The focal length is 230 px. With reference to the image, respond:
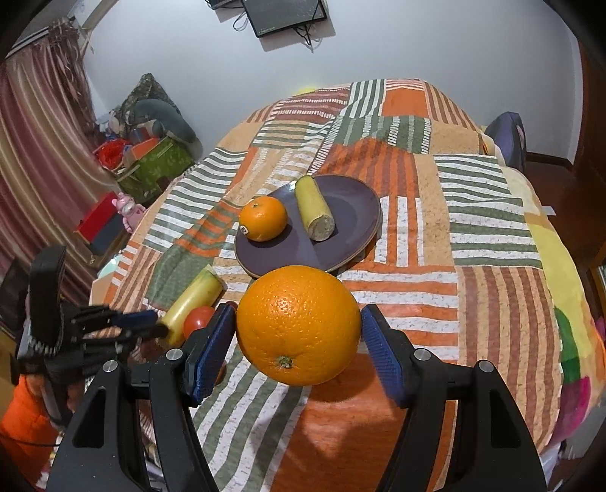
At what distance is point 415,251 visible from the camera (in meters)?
0.232

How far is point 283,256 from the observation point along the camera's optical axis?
0.283 metres

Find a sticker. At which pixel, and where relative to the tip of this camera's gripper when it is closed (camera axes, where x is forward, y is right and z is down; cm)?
(244, 231), offset (16.2, -6.6, -6.2)

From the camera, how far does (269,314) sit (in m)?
0.102

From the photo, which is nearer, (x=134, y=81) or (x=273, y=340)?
(x=273, y=340)

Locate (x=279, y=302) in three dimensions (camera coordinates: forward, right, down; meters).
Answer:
(0.103, -0.008, 0.023)

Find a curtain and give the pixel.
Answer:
(34, 170)

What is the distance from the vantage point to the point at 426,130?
0.377m

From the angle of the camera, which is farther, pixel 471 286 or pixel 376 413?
pixel 471 286

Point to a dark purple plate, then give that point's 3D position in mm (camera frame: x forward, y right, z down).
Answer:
(352, 212), at (290, 72, -49)

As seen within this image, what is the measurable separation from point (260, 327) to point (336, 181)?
28.0 cm

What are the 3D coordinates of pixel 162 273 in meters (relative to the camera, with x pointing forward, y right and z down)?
(0.317, -0.205, 0.035)

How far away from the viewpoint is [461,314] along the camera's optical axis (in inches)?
6.55

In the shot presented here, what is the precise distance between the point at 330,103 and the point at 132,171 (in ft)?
4.536

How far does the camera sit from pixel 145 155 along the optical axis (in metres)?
1.191

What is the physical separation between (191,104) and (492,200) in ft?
5.681

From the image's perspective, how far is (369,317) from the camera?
0.103 metres

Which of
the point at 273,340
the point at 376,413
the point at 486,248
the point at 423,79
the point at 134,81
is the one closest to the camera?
the point at 273,340

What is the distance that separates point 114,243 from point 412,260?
45.79 inches

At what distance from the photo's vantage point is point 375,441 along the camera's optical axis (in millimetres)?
112
